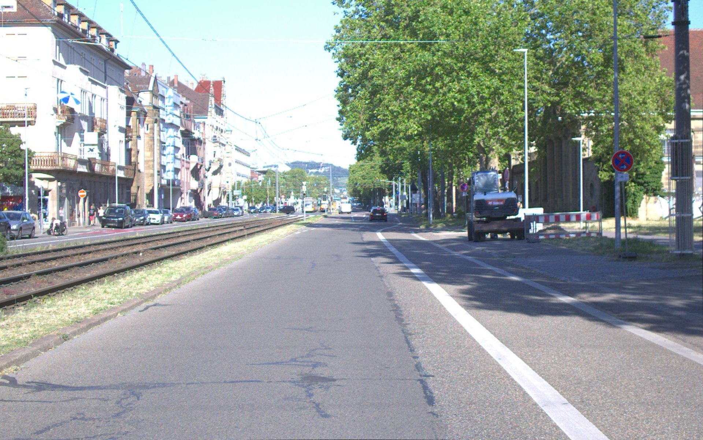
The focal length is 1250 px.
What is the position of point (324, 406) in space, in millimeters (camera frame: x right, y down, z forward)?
(-189, 1435, 9496)

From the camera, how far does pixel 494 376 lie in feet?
36.9

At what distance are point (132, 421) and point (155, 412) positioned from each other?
363 mm

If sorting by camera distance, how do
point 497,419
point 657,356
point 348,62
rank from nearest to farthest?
1. point 497,419
2. point 657,356
3. point 348,62

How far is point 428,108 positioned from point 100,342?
4930 centimetres

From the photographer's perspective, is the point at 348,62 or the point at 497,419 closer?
the point at 497,419

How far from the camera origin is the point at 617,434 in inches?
334

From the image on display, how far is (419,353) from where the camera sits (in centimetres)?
1296

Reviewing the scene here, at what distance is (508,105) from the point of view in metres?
61.5

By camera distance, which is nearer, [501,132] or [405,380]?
[405,380]

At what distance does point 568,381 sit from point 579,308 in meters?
8.42

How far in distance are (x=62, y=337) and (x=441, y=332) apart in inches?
180

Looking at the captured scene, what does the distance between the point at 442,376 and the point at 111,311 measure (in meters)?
6.33

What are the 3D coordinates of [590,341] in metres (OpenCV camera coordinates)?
(2.77, 1.44, 14.43)

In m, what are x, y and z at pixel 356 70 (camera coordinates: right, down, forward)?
(0.36, -7.75, 67.63)

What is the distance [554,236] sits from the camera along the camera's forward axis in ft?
155

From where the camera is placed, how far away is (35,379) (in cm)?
1081

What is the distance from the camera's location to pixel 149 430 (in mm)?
8491

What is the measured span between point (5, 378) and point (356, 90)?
60.6m

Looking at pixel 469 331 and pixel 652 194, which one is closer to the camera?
pixel 469 331

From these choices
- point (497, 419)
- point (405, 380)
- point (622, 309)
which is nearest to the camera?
point (497, 419)

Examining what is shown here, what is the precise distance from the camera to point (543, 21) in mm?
72157

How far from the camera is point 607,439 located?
831cm
